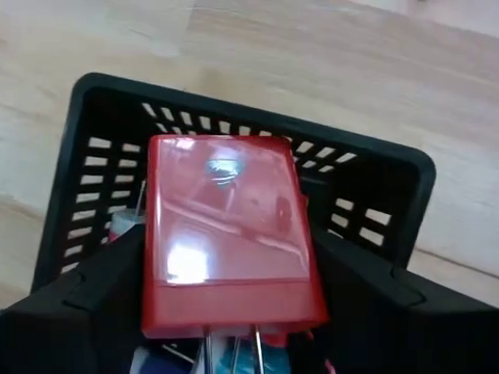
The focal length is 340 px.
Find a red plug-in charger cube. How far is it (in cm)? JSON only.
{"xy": [232, 274], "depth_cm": 8.7}
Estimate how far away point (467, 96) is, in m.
0.14
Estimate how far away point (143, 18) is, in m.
0.16
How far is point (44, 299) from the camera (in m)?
0.06
